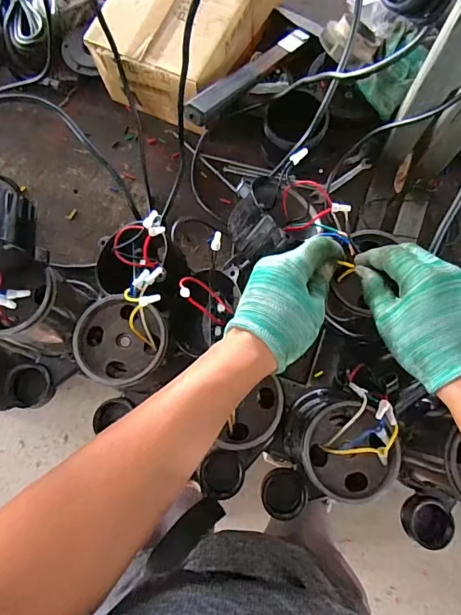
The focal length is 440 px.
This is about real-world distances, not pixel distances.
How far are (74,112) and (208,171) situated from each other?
24.7 centimetres

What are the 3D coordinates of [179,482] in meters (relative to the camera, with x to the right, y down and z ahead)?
(-0.038, 0.129, 0.346)

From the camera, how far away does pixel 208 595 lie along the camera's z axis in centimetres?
32.7

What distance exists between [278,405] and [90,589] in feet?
0.68

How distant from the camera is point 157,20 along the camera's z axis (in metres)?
0.57

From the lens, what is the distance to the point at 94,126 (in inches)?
27.72

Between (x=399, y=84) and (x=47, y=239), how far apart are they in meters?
0.57

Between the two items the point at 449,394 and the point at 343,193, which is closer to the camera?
the point at 449,394

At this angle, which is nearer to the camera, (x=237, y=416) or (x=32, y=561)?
(x=32, y=561)

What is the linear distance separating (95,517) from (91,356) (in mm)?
190

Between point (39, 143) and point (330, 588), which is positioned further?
point (39, 143)

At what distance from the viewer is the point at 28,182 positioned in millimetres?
692

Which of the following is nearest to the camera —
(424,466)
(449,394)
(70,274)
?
(449,394)

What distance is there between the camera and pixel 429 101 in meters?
0.49

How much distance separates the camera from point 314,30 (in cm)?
67.0

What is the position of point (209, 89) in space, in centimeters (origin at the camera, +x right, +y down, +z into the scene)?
(-2.8, -29.0, 56.1)

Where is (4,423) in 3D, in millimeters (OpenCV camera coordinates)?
(-661, 333, 1366)

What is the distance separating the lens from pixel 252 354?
366mm

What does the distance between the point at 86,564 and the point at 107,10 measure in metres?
0.63

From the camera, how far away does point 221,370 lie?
357 millimetres

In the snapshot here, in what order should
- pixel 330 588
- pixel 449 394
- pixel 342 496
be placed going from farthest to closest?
pixel 330 588
pixel 342 496
pixel 449 394

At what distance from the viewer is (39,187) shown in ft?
2.27

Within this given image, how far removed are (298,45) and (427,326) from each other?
533 millimetres
